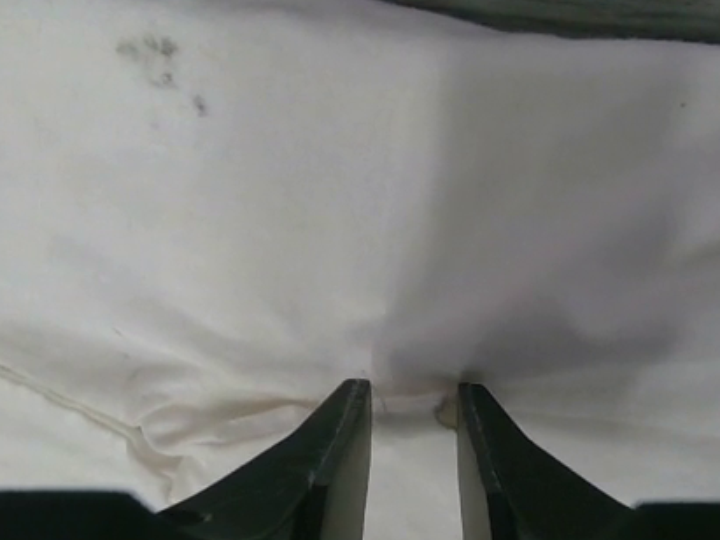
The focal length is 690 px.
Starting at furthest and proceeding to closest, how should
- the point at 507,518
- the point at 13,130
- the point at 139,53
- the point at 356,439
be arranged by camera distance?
the point at 13,130 → the point at 139,53 → the point at 356,439 → the point at 507,518

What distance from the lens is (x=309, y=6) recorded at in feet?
0.450

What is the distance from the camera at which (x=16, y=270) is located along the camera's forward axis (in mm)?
208

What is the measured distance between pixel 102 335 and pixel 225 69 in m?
0.094

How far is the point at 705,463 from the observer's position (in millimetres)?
137

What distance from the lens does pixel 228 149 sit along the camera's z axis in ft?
0.509

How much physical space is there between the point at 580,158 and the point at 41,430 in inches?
7.89

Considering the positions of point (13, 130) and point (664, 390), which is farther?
point (13, 130)

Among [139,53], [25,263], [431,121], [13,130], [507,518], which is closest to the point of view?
[507,518]

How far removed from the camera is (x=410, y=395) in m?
0.162

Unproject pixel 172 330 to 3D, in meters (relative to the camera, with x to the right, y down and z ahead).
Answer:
(-0.050, 0.016, 0.187)

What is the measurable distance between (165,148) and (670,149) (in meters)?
0.109

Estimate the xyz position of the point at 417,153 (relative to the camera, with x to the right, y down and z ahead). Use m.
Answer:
(0.012, -0.023, 0.138)

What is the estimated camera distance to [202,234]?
0.169m

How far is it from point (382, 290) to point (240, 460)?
0.072 metres

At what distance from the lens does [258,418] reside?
185 mm

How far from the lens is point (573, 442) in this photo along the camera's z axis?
148 mm

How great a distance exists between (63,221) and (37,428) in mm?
88

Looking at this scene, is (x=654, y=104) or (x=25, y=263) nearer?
(x=654, y=104)

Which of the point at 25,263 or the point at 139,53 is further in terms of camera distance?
the point at 25,263

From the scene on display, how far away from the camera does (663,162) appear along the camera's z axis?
0.120 metres

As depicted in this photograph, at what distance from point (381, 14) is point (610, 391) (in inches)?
3.49

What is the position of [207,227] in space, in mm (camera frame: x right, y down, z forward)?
(-36, -10, 167)
